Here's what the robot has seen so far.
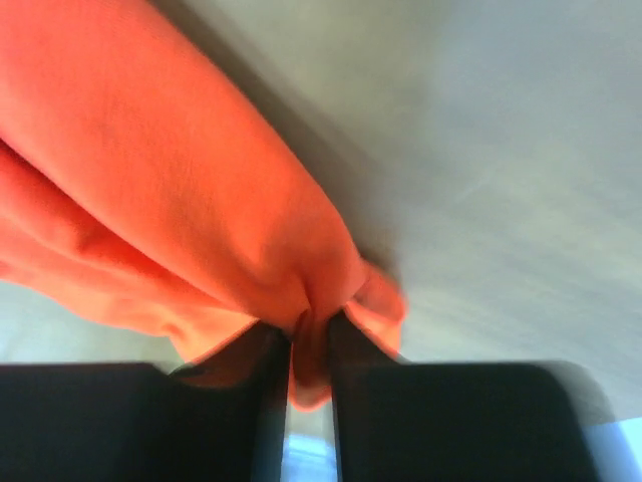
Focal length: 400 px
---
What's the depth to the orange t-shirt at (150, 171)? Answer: 95 mm.
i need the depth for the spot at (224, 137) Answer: 93 mm.
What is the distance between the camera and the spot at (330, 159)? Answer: 106 mm.
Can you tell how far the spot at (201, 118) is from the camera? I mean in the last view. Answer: 90 mm.
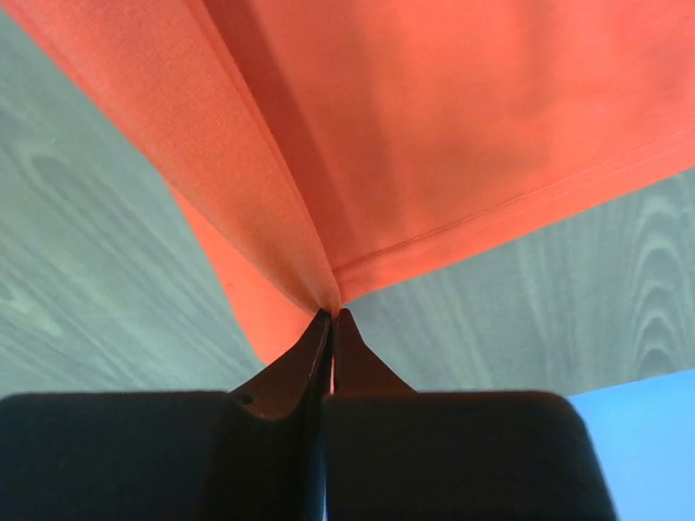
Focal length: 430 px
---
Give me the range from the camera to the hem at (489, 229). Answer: 182 mm.
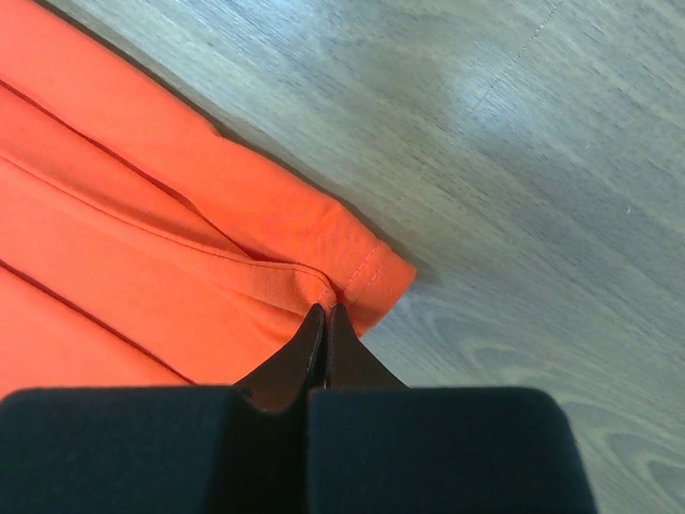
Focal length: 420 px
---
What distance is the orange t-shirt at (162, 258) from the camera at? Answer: 174 mm.
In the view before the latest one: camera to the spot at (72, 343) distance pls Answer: 230 mm.
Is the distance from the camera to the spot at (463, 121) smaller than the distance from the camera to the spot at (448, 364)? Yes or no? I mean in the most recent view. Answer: Yes.
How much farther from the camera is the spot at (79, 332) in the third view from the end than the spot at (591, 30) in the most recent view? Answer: 80 mm.
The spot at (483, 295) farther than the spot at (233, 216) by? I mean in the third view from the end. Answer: 52 mm.
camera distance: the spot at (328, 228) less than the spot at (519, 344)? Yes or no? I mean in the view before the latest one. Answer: Yes.
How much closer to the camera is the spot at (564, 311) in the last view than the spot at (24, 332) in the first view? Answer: 50 mm.
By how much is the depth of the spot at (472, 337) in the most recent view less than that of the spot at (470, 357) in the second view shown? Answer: 65 mm.
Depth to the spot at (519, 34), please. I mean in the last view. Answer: 130 mm.
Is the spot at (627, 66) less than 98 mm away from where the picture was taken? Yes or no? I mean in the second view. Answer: No.
